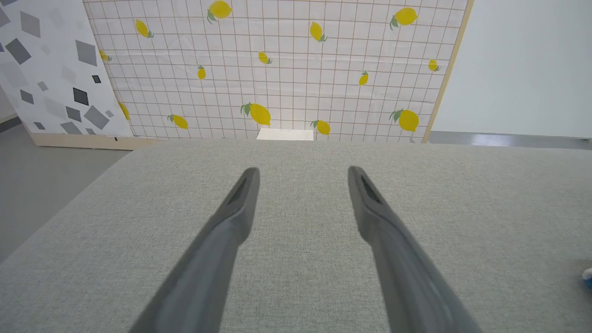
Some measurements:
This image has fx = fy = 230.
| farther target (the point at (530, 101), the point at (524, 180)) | the point at (530, 101) |
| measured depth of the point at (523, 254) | 206 millimeters |
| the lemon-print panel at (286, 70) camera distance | 807 millimeters |
